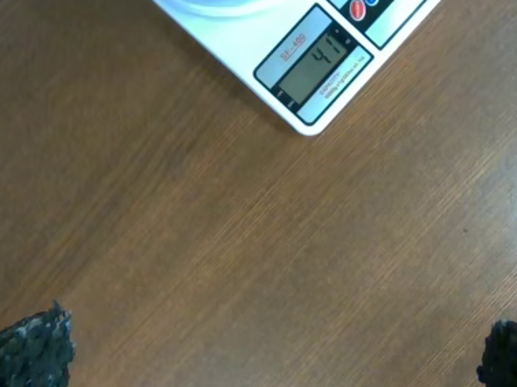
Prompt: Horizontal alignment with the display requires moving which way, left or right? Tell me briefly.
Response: For the display, it's right.

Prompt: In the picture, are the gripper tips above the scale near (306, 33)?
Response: No.

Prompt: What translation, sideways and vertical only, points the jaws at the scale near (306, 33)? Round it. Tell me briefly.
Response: Adjust 1cm right and 3cm up.

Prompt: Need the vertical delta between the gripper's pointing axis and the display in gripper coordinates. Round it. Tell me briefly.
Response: I'd say 2cm up.

